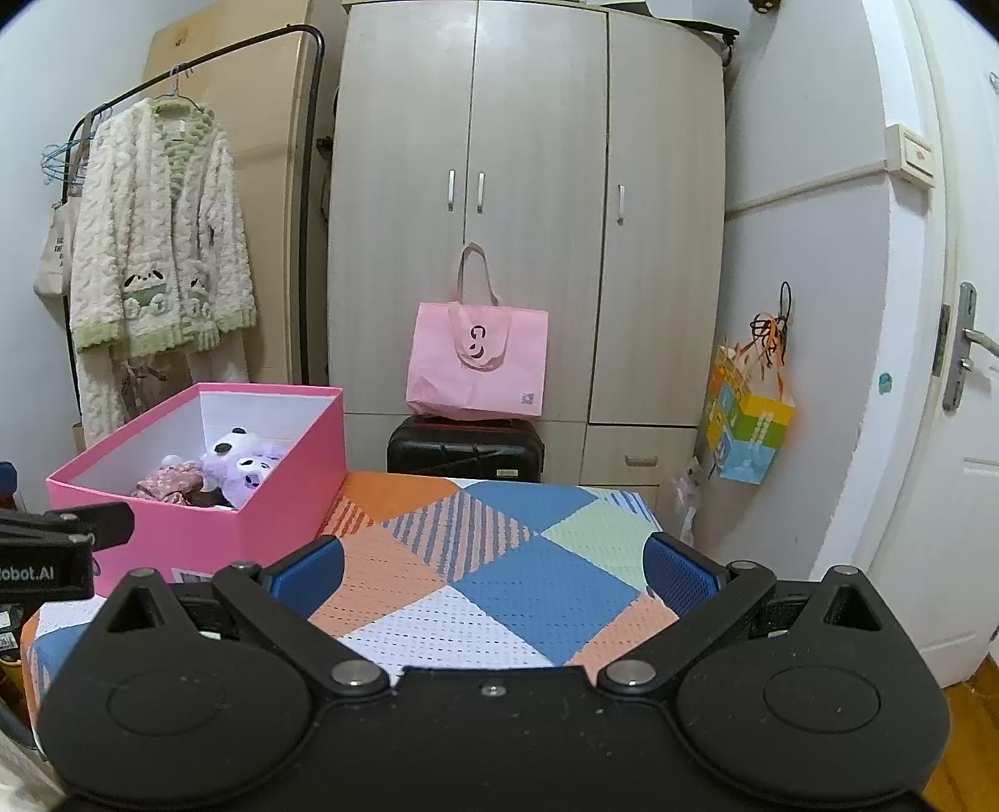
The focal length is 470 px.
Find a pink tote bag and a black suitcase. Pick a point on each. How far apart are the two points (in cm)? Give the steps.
Pink tote bag: pixel (476, 359), depth: about 106.0 cm
Black suitcase: pixel (431, 446), depth: about 102.7 cm
Offset across the image: about 22.2 cm
Depth offset = 106.0 - 102.7 = 3.3 cm
Straight-line distance = sqrt(offset across the image^2 + depth offset^2) = sqrt(22.2^2 + 3.3^2) = 22.4 cm
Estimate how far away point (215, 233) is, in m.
0.98
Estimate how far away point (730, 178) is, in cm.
105.7
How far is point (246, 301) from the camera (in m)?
1.09
